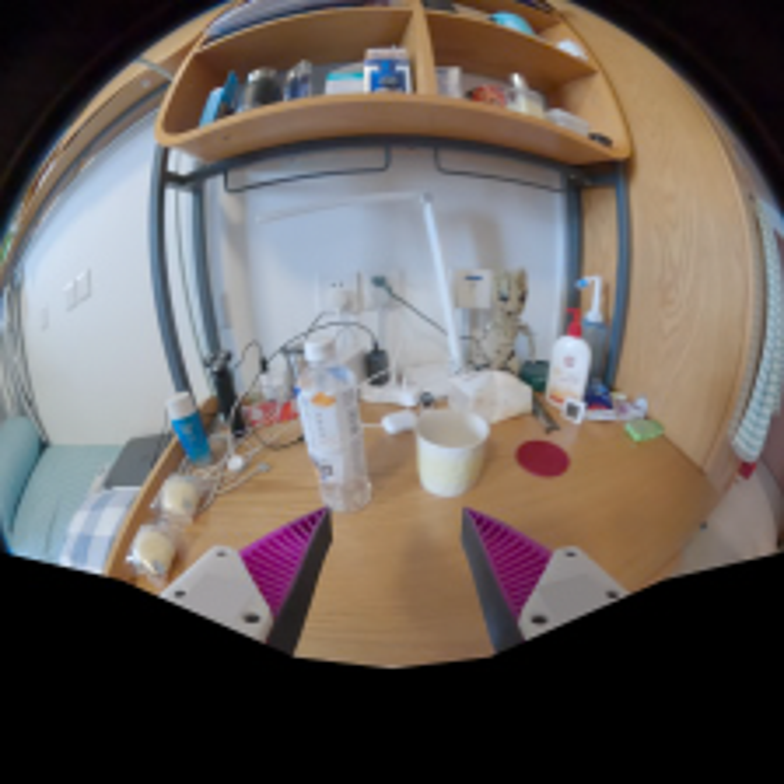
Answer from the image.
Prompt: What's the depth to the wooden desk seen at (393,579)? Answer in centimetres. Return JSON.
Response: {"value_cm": 29.2}

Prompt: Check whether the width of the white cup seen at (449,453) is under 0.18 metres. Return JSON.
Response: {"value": true}

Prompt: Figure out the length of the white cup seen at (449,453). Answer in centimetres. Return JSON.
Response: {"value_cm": 12.0}

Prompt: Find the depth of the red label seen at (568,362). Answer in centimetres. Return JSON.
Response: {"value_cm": 54.2}

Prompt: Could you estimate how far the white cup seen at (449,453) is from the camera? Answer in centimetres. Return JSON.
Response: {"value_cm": 36.3}

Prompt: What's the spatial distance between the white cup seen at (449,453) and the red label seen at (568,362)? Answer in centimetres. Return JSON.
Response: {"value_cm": 36.0}

